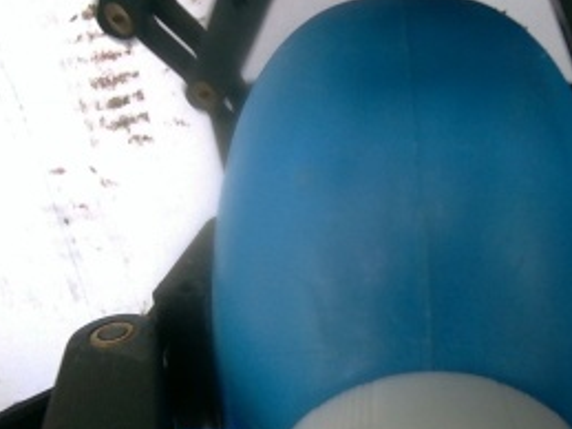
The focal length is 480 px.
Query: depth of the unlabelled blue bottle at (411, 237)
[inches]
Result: 2.5 inches
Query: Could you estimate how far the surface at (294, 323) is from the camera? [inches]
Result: 2.6 inches
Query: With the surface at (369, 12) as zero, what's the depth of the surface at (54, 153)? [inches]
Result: 8.5 inches
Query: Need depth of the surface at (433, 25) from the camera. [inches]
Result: 2.9 inches
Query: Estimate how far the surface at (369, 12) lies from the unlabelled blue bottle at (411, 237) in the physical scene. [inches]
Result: 1.5 inches
